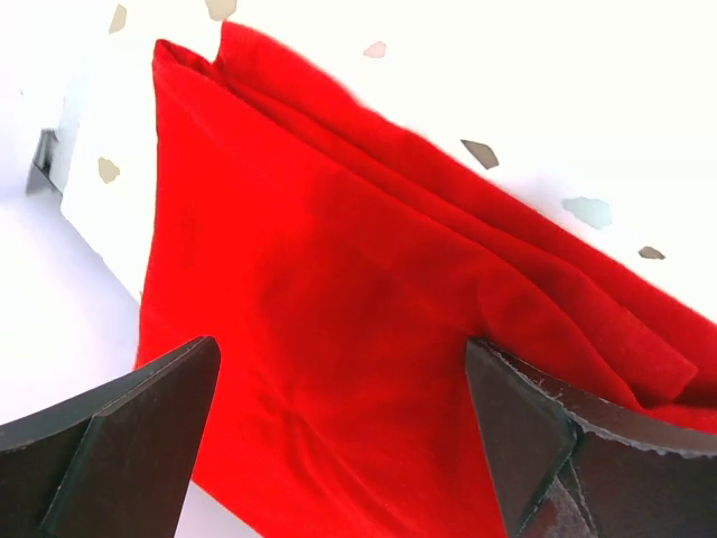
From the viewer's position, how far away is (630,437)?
6.6cm

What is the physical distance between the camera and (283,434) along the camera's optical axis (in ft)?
0.638

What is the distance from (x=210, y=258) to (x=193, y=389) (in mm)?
68

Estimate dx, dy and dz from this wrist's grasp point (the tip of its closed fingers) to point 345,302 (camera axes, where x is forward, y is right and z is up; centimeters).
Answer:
(0.5, 0.1, 1.4)

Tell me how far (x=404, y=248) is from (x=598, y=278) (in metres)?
0.056

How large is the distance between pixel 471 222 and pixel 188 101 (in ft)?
0.356

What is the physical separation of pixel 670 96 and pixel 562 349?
69 millimetres

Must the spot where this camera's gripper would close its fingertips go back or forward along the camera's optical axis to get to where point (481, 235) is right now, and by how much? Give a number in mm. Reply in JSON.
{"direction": "back", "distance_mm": 19}

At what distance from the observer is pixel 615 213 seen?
4.55 inches

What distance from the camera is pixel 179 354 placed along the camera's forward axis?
0.121 m

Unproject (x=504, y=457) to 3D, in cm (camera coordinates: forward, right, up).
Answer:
(11.1, 3.6, -4.8)

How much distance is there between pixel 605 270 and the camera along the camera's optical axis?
0.121 meters

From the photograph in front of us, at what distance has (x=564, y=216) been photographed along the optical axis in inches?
4.81

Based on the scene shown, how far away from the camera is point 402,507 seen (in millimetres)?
168

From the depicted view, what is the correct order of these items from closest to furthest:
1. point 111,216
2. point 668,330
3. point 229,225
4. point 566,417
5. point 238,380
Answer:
point 566,417 → point 668,330 → point 229,225 → point 238,380 → point 111,216

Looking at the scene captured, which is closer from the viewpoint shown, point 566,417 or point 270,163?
point 566,417

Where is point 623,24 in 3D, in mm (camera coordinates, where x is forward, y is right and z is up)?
(99, 59, 57)

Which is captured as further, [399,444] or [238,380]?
[238,380]

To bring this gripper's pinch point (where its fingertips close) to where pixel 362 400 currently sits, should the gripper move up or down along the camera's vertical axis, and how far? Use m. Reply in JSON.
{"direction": "down", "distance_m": 0.023}

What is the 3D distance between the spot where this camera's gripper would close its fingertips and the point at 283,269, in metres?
0.036

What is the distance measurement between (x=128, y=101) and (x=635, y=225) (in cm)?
19.9

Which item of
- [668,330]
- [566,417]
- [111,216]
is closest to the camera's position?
[566,417]

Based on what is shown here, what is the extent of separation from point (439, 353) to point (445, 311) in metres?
0.016

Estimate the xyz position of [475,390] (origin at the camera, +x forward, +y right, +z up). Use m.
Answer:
(0.137, 0.035, -0.037)

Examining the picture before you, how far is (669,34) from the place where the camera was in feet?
0.315

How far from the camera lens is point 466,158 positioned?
129mm

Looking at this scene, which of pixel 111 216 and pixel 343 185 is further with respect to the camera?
pixel 111 216
